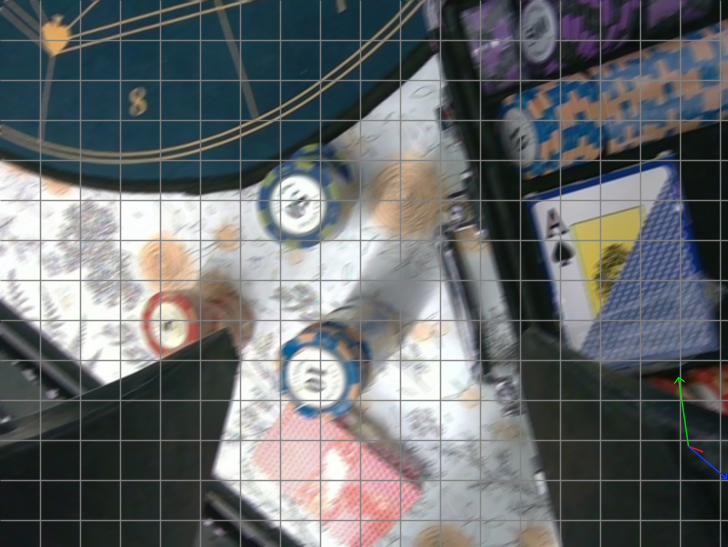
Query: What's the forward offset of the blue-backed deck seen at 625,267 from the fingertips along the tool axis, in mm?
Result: 69 millimetres
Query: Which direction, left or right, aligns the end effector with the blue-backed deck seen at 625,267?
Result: right
